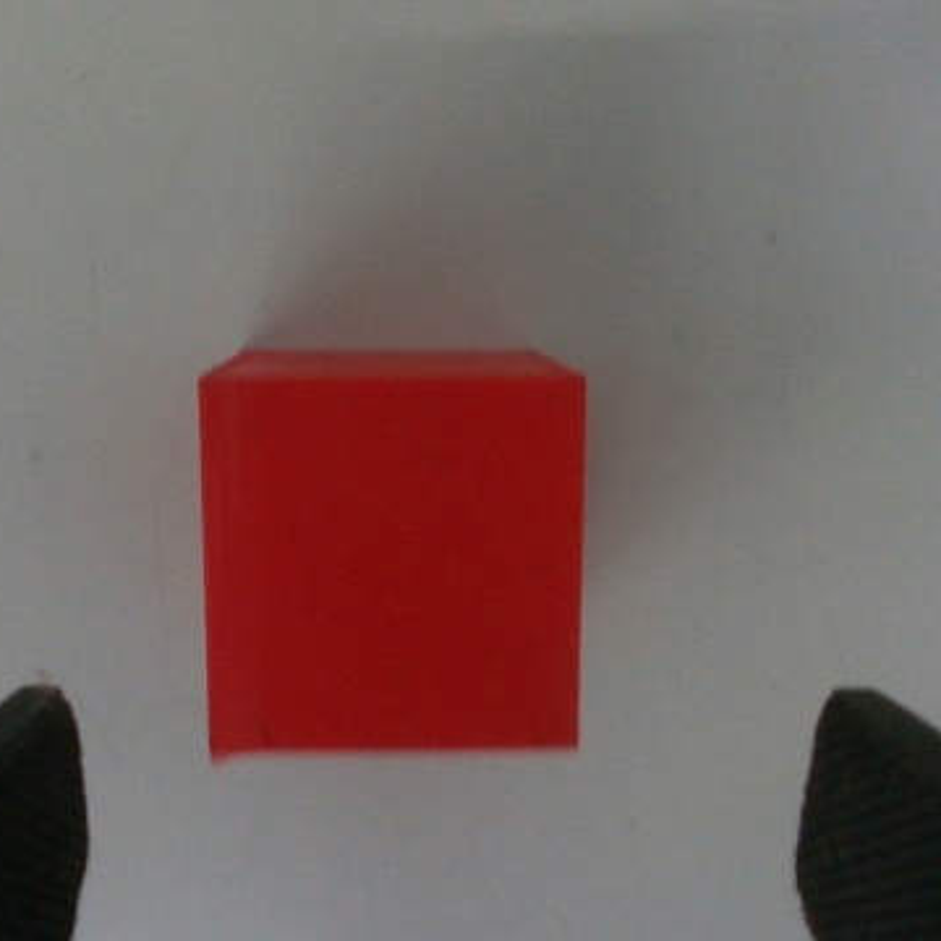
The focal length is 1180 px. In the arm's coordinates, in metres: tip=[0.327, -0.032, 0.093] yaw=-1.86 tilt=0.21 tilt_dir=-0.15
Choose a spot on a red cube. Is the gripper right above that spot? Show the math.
Red cube: pixel (393, 555)
Spot straight below the gripper: (440, 673)
Error right in the picture ≈ -0.006 m
Error up in the picture ≈ 0.016 m
Picture right, in the arm's axes = (cos(yaw), sin(yaw)) = (cos(-1.86), sin(-1.86)) = (-0.285, -0.958)
Picture up, in the arm's axes = (-sin(yaw), cos(yaw)) = (0.958, -0.285)
Move = error right × picture right + error up × picture up = -0.006 × (-0.285, -0.958) + 0.016 × (0.958, -0.285) = (0.017, 0.001) m
New position = tip + move = (0.327, -0.032) + (0.017, 0.001) = (0.344, -0.031) m
Length of the move = √(0.017² + 0.001²) = 0.017 m
Lined up (within 0.02 m)? 0.017 < 0.02, so yes
